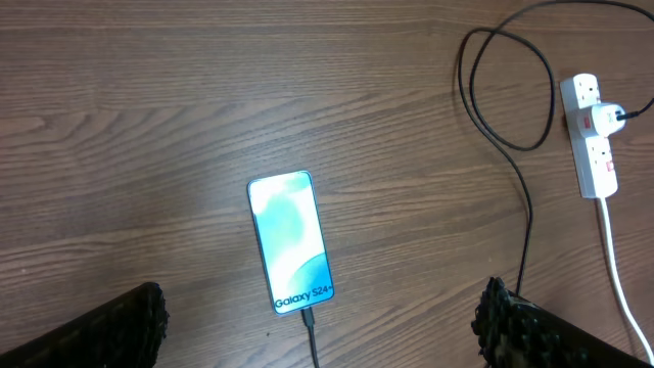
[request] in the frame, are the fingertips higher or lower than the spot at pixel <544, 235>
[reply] In the frame, the fingertips appear lower than the spot at pixel <544, 235>.
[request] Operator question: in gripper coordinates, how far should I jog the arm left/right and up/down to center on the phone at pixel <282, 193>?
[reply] The gripper should go 53 mm left and 108 mm down.
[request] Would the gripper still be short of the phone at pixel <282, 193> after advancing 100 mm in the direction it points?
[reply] yes
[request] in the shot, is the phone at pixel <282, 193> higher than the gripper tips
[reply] Yes.
